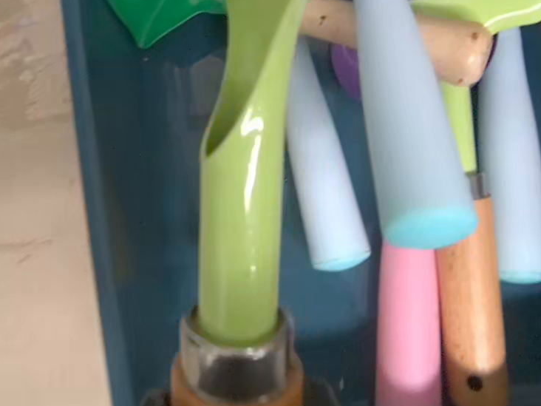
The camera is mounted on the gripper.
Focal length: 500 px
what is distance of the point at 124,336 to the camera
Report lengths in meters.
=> Estimated at 0.154 m.
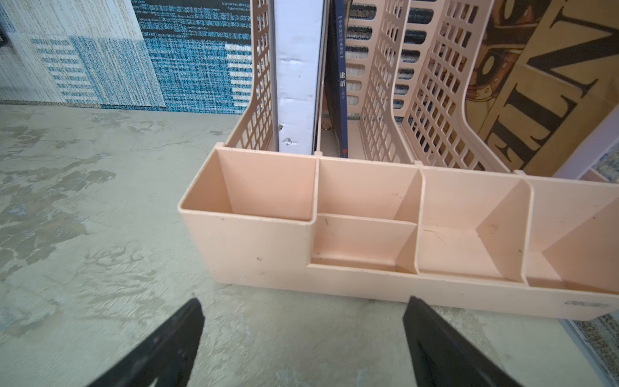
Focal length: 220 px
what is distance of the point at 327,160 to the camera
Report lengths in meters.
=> Estimated at 0.170 m.
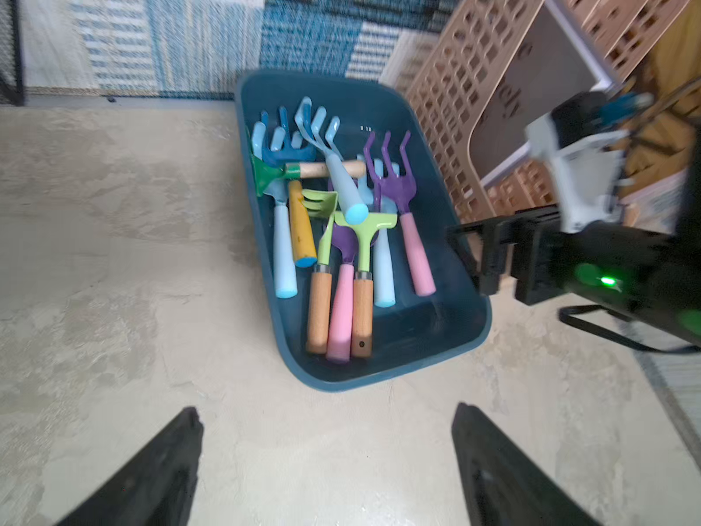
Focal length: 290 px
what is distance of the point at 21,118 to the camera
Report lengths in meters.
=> Estimated at 0.284 m.
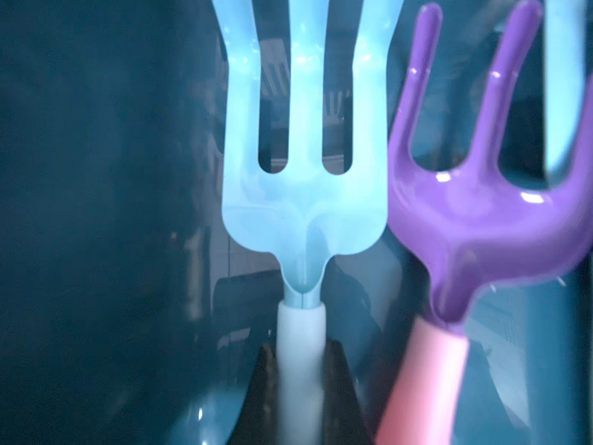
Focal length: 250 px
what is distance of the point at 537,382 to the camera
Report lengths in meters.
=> Estimated at 0.098 m.
